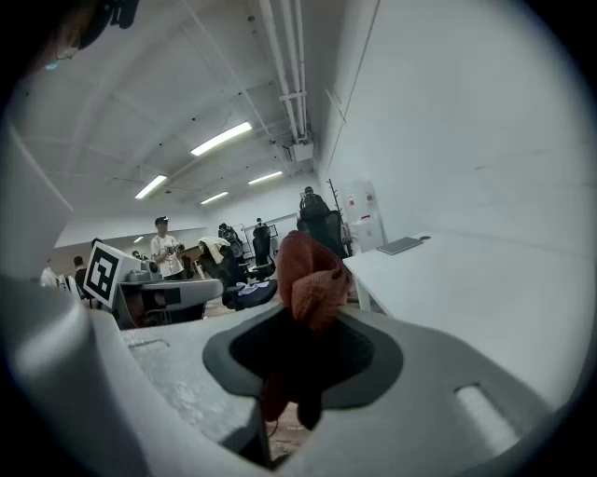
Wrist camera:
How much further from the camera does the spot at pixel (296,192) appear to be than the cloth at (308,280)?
15.4 feet
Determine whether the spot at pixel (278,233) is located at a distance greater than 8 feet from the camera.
yes
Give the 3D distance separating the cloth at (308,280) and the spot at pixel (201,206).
21.3 feet
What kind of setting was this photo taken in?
An indoor office or lab workspace
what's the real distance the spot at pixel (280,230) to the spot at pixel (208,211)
9.7 feet
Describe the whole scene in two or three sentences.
A wide-angle camera looks past a grey and black gripper holding a crumpled reddish-brown cloth. Behind it is a bright room with white walls, a white table on the right, dark chairs, and a black-and-white square marker on the left. A few people are in the background, including one standing in a white shirt, under long ceiling lights.
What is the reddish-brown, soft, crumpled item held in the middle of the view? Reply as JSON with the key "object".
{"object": "cloth"}
